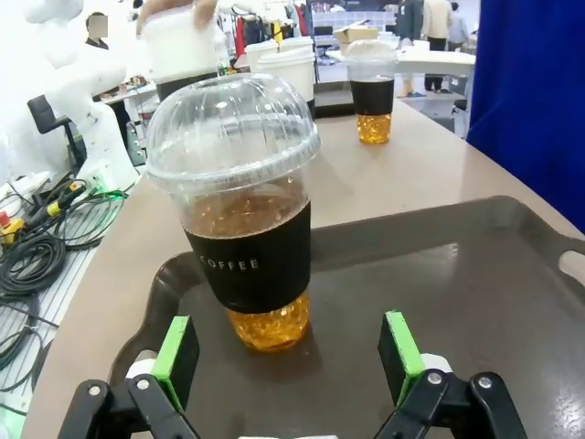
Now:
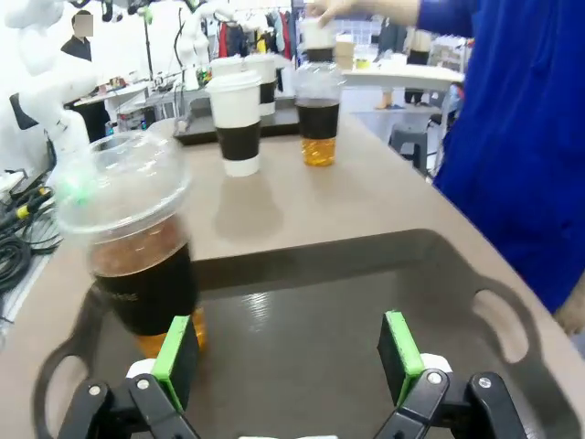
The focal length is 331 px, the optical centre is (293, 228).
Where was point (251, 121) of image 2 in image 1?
[307, 97]
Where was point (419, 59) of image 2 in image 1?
[436, 46]
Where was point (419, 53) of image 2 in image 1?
[436, 40]
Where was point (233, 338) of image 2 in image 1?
[334, 317]
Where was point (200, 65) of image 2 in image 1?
[220, 60]
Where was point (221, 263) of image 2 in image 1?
hidden
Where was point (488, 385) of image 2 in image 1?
on the gripper
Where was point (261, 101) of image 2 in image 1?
hidden
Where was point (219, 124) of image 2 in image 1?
hidden
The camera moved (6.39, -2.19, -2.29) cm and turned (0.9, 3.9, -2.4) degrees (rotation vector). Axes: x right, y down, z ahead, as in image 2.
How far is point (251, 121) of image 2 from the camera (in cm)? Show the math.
Match in image 1: (307, 97)
Lens distortion: too large to triangulate
Estimated depth ≈ 51.6 cm
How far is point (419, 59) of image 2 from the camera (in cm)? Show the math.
Match in image 1: (436, 46)
Lens distortion: too large to triangulate
Estimated depth ≈ 439.7 cm
